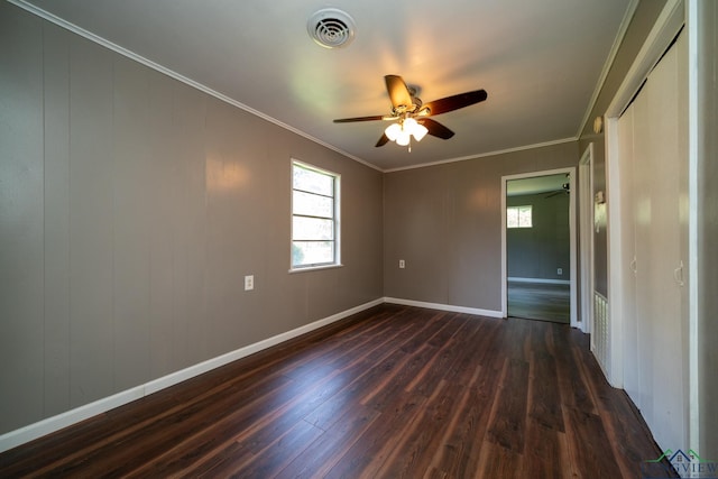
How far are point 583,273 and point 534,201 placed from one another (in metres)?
5.28

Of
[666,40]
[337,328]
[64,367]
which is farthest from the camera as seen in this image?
[337,328]

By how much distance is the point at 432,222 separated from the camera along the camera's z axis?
467 centimetres

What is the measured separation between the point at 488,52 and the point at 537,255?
7.38m

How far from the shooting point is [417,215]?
4.82 meters

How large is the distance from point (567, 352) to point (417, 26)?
3352mm

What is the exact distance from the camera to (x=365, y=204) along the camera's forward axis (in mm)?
4652

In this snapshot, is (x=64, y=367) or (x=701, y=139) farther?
(x=64, y=367)

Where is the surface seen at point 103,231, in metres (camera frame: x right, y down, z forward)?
(-1.79, -0.06, 1.85)

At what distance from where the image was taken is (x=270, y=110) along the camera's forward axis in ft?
9.24

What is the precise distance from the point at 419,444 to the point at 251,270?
7.02 ft

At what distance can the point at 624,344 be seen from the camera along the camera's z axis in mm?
2041

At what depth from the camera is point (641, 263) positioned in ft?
5.70

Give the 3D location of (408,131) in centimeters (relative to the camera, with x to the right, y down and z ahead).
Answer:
(41, -89, 217)

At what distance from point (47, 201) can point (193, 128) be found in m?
1.12

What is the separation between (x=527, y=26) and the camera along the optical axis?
1697 mm

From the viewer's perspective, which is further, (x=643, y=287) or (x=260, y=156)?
(x=260, y=156)

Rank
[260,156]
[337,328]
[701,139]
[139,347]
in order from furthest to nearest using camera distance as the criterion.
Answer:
[337,328], [260,156], [139,347], [701,139]

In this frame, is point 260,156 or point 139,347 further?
point 260,156

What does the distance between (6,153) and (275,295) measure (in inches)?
86.2

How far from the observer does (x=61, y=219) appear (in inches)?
66.0

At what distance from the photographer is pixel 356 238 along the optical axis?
4.44 m

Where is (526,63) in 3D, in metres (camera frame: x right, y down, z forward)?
(1.31, -1.38, 2.06)
